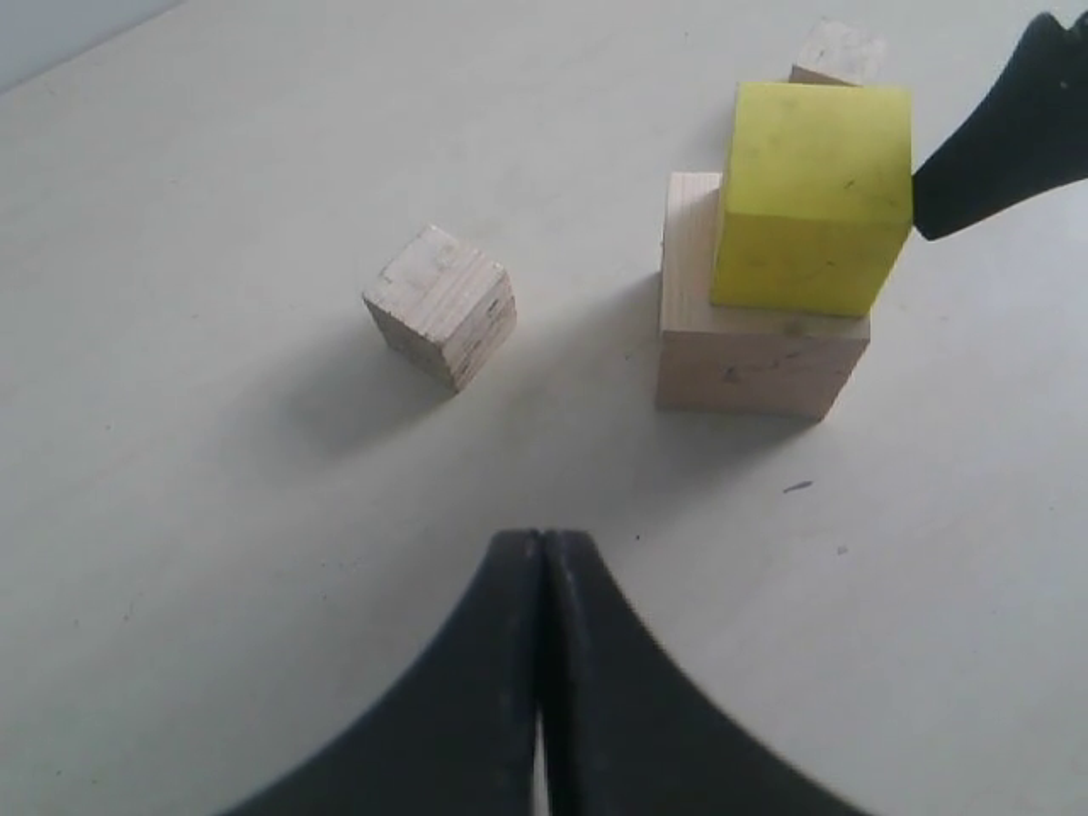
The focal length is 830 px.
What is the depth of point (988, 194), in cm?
25.5
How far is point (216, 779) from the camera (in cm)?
34.8
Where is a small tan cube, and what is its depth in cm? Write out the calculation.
Position in the image: (835, 51)
Opposite edges: (799, 50), (882, 55)
Size in the image = √((882 − 799)² + (55 − 50)²) = 83 px
Physical size ≈ 4.2 cm
Distance from the camera = focal length × physical size ÷ size in the image = 830 × 4.2 ÷ 83 = 42.0 cm
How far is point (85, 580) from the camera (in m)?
0.390
